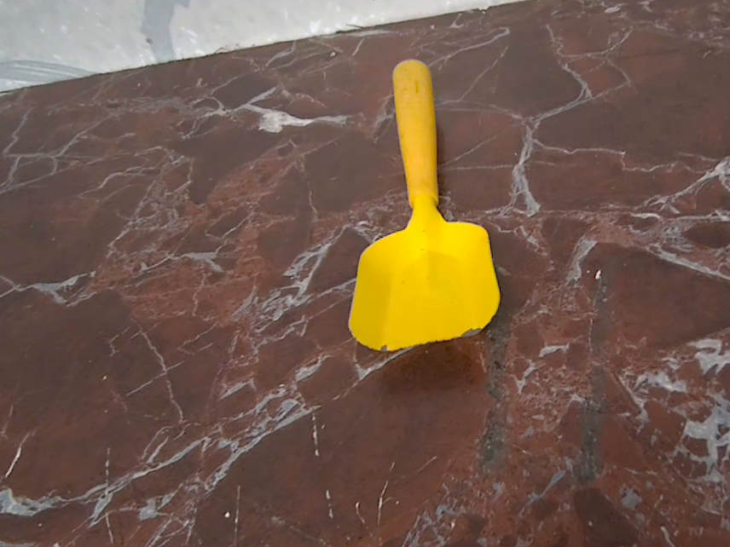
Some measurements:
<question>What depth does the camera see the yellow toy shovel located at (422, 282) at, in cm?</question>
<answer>29.3 cm.</answer>
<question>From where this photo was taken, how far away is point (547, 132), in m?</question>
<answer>0.356 m.</answer>
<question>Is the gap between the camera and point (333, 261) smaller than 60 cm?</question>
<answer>Yes.</answer>
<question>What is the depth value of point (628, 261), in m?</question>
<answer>0.277 m.</answer>
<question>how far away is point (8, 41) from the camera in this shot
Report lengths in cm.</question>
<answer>57.0 cm.</answer>
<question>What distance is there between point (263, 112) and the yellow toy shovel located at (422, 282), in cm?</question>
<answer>21.2 cm.</answer>
